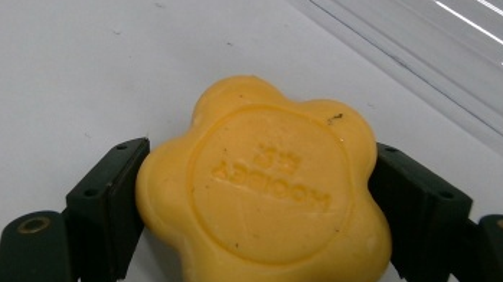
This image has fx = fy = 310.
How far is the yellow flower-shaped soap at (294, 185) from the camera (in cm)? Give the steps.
Physical size ≈ 4.9 cm
Endpoints: (154, 232), (373, 159)
Apparent size = √((373 - 154)² + (232 - 159)²) = 231 px
Distance = focal length × physical size / apparent size = 310 × 4.9 / 231 = 6.6 cm
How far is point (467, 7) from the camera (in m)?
0.14
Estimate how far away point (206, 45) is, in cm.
12.8
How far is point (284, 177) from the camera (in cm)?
6.2
